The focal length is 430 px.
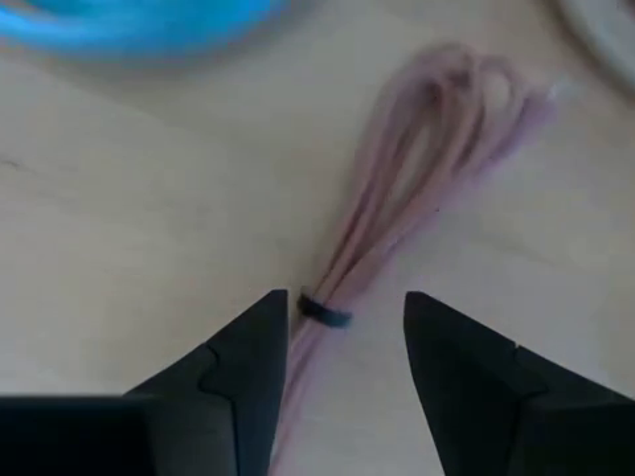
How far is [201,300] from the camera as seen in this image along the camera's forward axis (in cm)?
12.5

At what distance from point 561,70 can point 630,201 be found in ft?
0.132

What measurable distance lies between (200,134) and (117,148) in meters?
0.024

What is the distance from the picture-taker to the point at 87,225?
0.402 feet

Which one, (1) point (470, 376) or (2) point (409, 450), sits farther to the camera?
(2) point (409, 450)

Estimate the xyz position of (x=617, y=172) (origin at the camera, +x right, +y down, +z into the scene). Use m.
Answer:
(0.081, -0.018, 0.116)

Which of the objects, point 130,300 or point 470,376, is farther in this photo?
point 130,300

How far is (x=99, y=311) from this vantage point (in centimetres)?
12.7

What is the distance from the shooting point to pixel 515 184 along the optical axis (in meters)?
0.117

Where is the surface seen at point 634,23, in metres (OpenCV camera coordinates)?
(0.076, -0.052, 0.104)

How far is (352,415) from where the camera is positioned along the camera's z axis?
129 millimetres

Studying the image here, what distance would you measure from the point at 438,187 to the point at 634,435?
0.082 m

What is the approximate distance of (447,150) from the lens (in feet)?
0.378

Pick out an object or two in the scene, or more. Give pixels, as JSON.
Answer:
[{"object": "black band", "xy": [324, 314]}]

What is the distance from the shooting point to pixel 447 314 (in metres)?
0.091

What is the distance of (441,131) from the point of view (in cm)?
11.5

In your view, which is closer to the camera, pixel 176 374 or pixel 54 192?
pixel 176 374
